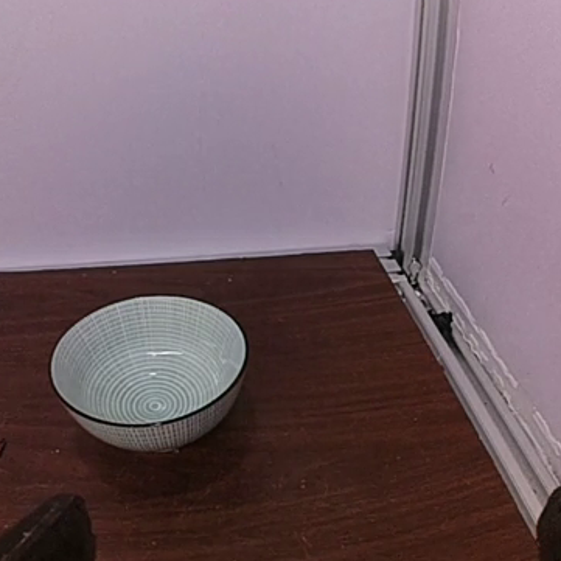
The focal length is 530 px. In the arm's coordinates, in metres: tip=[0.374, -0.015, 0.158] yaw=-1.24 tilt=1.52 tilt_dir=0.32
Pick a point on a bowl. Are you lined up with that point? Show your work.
Bowl: at (149, 367)
Spot straight below the gripper: below the image
Offset right in the image ≈ -0.096 m
Offset up in the image ≈ 0.186 m
Image right, in the arm's axes = (cos(yaw), sin(yaw)) = (cos(-1.24), sin(-1.24)) = (0.325, -0.946)
Image up, in the arm's axes = (-sin(yaw), cos(yaw)) = (0.946, 0.325)
Move = offset right × image right + offset up × image up = -0.096 × (0.325, -0.946) + 0.186 × (0.946, 0.325) = (0.145, 0.151) m
Target = tip + move = (0.374, -0.015) + (0.145, 0.151) = (0.519, 0.136) m
Distance to move = √(0.145² + 0.151²) = 0.209 m
Lined up (within 0.02 m)? 0.209 ≥ 0.02, so no
